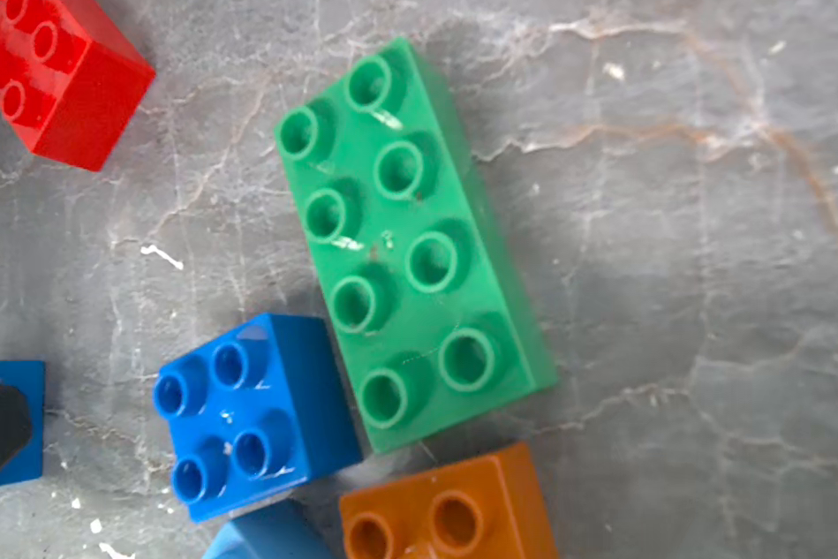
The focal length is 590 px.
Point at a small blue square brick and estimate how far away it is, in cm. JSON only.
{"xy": [247, 397], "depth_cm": 11.7}
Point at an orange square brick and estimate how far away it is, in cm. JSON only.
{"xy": [448, 533], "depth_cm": 9.5}
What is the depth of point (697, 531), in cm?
10.0
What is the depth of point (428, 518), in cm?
9.5
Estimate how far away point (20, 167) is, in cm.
18.0
